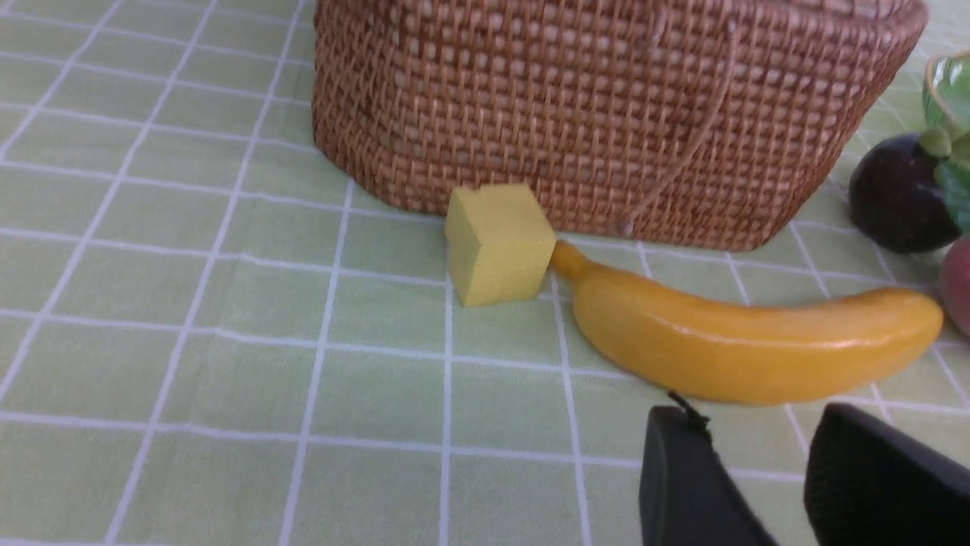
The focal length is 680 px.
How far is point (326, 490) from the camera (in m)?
0.21
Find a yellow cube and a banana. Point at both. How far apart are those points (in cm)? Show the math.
Yellow cube: at (499, 243), depth ≈ 26.1 cm
Banana: at (749, 345), depth ≈ 25.2 cm
Gap in the image plane ≈ 9.9 cm
Depth gap = 26.1 - 25.2 = 0.9 cm
Straight-line distance = √(gap in the image plane² + depth gap²) = √(9.9² + 0.9²) = 9.9 cm
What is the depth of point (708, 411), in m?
0.28
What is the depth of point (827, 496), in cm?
10.8
